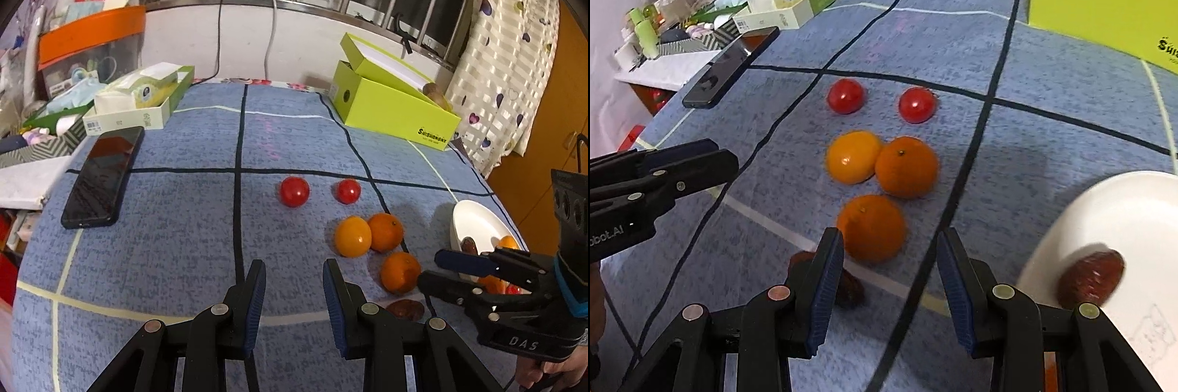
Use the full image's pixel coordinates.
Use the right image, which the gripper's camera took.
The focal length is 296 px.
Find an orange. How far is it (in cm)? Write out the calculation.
Location: (872, 227)
Edges: (859, 196), (886, 261)
Apparent size = √((886 - 859)² + (261 - 196)²) = 70 px
Real size ≈ 3.6 cm
Distance from the camera = focal length × real size / apparent size = 296 × 3.6 / 70 = 15.2 cm
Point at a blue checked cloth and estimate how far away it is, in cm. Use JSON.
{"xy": [1071, 69], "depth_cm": 22.7}
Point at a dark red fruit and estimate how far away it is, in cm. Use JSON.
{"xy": [1090, 277], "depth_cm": 10.4}
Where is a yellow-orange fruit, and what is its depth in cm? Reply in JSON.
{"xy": [852, 156], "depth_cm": 17.6}
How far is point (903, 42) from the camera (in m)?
0.292
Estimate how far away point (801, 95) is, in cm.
26.6
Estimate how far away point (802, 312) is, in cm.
7.1
